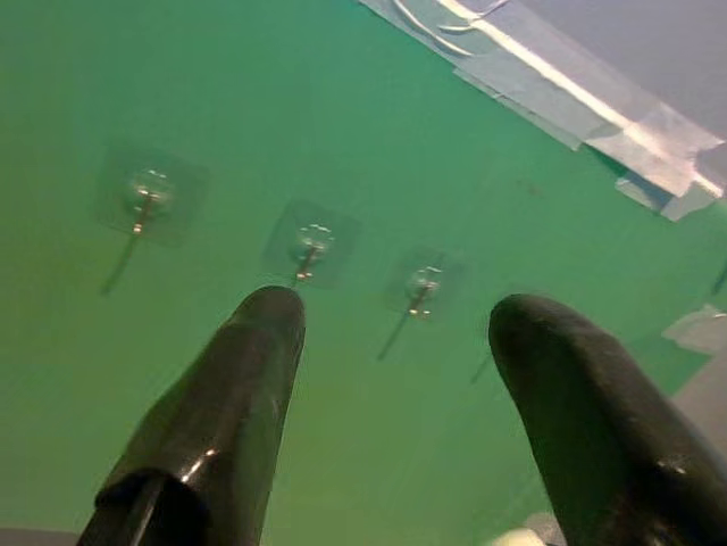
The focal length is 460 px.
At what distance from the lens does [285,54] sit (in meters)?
0.251

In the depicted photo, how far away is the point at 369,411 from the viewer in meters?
0.392

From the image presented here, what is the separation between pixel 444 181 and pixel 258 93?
0.130 m

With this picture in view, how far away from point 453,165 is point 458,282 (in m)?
0.091

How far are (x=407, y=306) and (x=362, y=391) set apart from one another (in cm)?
8.6

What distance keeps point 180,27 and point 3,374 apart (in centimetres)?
25.8

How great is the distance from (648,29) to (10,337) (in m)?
0.459

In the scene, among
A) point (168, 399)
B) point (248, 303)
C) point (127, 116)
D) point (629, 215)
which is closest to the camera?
point (168, 399)

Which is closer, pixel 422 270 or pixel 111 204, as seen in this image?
pixel 111 204

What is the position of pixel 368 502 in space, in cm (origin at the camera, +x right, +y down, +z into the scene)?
(0.3, 22.7, 45.5)

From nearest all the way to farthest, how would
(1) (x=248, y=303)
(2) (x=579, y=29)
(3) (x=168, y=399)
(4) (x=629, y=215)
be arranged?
1. (3) (x=168, y=399)
2. (1) (x=248, y=303)
3. (2) (x=579, y=29)
4. (4) (x=629, y=215)

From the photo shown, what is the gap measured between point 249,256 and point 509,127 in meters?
0.191

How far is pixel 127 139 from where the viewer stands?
0.255 m

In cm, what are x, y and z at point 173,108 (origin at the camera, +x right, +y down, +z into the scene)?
(-10.7, -9.1, 25.2)

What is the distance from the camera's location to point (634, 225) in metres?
0.358

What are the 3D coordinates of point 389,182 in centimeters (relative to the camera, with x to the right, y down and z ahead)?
(1.5, -5.9, 30.0)

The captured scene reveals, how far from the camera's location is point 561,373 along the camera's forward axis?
7.4cm

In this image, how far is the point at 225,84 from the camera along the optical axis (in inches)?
9.92

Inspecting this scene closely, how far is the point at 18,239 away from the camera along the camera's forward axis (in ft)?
0.885

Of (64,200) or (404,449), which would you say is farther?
(404,449)

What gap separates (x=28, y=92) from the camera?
0.235 meters

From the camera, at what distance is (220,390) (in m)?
0.062

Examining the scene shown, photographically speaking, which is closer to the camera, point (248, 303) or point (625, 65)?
point (248, 303)
